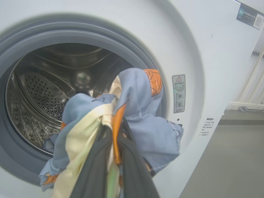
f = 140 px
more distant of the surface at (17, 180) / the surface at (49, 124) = the surface at (49, 124)
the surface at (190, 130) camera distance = 32.0 cm
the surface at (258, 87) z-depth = 141.9 cm
